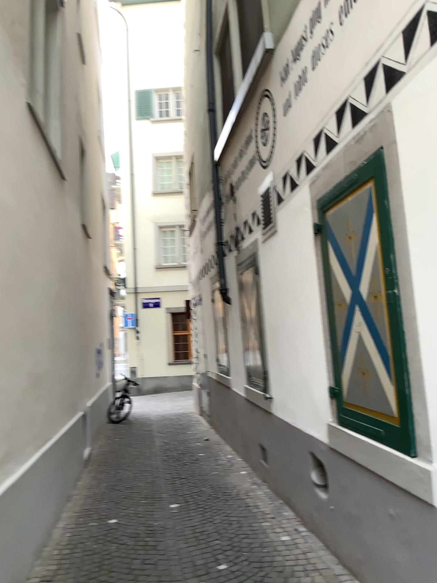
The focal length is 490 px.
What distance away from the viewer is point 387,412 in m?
2.50

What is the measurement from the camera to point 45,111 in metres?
4.61

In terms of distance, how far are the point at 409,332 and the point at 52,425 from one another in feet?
11.3

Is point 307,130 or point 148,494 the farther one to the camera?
point 148,494

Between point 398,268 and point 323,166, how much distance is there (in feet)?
3.71

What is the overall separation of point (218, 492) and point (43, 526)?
1774 mm

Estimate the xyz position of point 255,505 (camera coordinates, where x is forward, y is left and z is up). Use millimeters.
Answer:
(4469, -327, -1983)

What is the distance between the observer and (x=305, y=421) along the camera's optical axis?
3838mm

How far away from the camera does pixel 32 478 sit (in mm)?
3602

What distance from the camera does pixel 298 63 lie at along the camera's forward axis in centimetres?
354

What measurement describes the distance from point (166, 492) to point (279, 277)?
8.30 feet

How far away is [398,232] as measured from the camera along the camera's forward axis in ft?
7.47

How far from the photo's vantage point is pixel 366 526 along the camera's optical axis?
110 inches

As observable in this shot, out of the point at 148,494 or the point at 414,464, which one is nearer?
the point at 414,464

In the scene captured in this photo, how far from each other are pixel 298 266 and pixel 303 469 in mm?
1634

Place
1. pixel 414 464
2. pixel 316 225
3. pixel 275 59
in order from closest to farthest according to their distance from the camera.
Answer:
pixel 414 464 → pixel 316 225 → pixel 275 59

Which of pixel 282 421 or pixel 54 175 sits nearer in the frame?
pixel 282 421

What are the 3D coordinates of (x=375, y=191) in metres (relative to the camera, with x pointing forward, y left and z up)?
(2.47, -0.79, 0.50)

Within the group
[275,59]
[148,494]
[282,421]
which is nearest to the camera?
[275,59]

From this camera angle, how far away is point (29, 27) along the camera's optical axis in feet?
13.6

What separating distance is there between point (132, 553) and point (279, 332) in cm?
213

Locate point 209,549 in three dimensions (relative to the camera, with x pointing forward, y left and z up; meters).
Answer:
(3.64, 0.08, -1.94)

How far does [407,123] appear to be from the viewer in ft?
7.02
